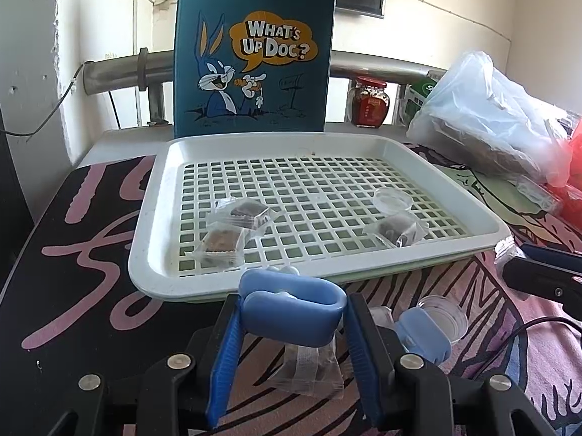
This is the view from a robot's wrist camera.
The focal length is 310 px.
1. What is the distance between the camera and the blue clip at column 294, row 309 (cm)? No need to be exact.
Around 11 cm.
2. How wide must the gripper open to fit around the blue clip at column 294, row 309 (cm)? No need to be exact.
Around 4 cm.
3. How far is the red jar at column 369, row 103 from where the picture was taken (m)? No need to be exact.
Around 0.57 m.
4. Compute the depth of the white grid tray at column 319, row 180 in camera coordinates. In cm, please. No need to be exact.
Around 34 cm.
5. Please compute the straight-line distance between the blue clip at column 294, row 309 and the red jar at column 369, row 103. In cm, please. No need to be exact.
Around 56 cm.
